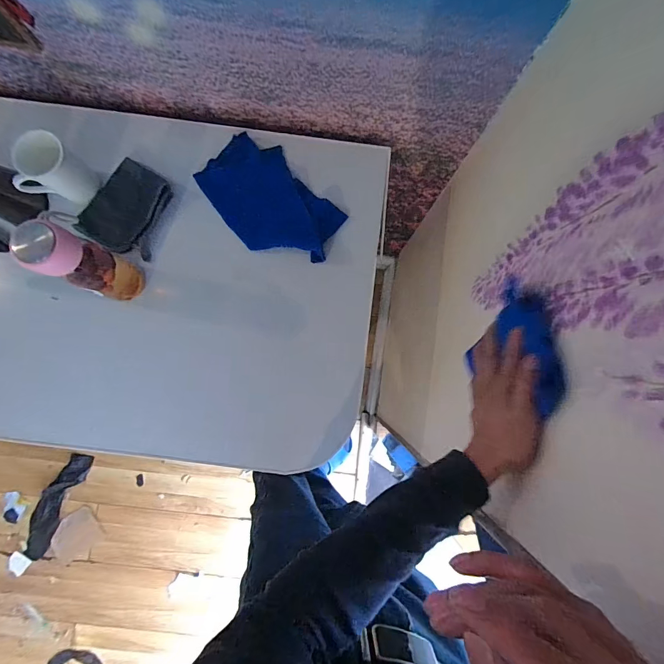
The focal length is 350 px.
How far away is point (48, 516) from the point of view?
1173mm

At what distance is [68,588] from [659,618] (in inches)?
61.19

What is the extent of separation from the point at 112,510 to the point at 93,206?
106.2 centimetres

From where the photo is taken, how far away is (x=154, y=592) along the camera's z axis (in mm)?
1174

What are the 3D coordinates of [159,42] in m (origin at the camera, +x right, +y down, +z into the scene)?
(-0.244, -0.410, 0.500)

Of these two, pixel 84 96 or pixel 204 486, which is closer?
pixel 84 96

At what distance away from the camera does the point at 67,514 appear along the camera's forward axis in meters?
1.18

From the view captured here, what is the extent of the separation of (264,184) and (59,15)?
1.078 feet

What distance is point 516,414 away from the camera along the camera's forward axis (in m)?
0.33

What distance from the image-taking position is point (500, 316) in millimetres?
421

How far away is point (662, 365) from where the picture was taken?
23.1 centimetres

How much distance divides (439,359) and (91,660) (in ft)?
4.80

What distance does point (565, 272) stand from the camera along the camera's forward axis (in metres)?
0.34

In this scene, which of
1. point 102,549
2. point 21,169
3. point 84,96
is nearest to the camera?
point 21,169

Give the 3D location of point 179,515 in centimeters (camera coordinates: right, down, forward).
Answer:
(-51.5, 62.1, 119.8)

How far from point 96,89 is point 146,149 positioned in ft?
0.40

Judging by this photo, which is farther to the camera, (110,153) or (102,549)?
(102,549)

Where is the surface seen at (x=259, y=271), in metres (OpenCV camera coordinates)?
(-0.133, -0.110, 0.646)

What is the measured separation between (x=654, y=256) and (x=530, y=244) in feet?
0.55

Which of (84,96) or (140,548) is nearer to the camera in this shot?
(84,96)

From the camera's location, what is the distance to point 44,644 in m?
1.10

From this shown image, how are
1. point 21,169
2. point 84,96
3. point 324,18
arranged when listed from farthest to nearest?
point 84,96
point 21,169
point 324,18

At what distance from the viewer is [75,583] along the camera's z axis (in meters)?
1.15
